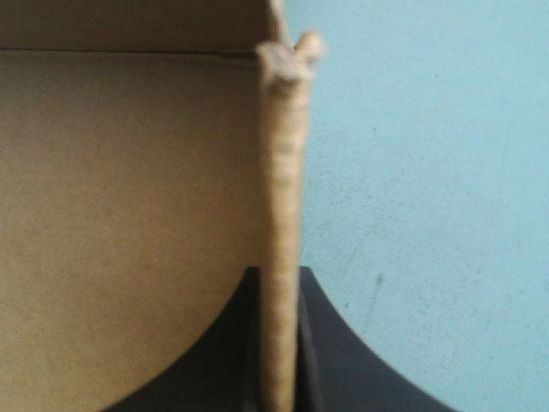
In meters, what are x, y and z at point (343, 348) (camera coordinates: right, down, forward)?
(0.013, 0.030, 0.080)

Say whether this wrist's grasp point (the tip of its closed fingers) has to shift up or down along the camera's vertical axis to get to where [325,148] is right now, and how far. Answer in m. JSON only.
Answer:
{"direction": "up", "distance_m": 0.069}

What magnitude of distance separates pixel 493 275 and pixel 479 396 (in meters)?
0.103

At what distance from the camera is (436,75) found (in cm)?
43.6

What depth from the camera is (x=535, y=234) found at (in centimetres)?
39.4

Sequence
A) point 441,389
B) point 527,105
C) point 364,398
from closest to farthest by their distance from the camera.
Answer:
1. point 364,398
2. point 441,389
3. point 527,105

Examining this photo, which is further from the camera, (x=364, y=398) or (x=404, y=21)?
(x=404, y=21)

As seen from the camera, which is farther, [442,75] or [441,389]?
[442,75]

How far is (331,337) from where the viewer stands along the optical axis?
83mm

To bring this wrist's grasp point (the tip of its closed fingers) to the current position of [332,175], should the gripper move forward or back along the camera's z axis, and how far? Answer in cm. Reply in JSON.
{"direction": "forward", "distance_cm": 28.6}

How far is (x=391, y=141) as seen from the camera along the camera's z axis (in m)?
0.418

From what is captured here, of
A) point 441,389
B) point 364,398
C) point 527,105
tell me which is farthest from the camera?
point 527,105

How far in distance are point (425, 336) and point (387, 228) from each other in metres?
0.098

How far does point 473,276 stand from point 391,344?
3.82 inches

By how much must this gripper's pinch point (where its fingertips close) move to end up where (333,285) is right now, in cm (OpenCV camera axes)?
(5.3, 5.7, 26.0)

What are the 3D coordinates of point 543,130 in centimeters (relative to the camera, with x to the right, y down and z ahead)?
(26.5, -5.4, 42.0)

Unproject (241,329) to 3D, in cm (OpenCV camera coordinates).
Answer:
(-0.6, 2.9, 8.6)

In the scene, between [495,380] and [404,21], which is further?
[404,21]

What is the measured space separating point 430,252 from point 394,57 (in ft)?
0.660

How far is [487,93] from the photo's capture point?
43.1 centimetres

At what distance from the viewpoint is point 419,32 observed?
0.449m

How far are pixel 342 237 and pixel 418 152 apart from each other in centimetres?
11.3

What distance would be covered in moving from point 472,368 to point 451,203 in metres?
0.144

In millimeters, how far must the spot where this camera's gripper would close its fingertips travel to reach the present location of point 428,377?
304

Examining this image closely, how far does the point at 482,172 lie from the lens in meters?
0.410

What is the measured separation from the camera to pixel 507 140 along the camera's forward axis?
0.418 metres

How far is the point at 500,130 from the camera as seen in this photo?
42.1 centimetres
